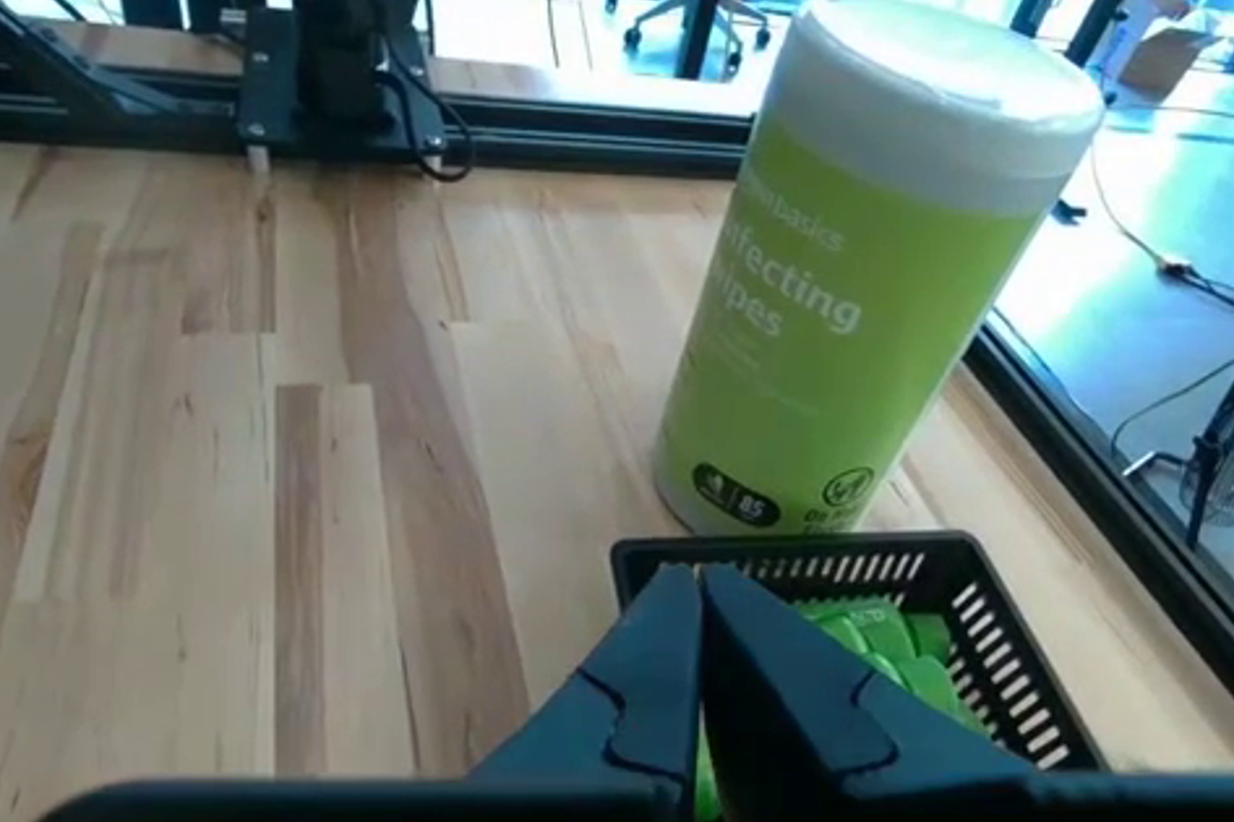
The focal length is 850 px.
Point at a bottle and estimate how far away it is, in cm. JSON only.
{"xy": [927, 123], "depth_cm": 24.4}
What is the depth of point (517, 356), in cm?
45.0
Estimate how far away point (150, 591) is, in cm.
31.2
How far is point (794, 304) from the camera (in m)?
0.293
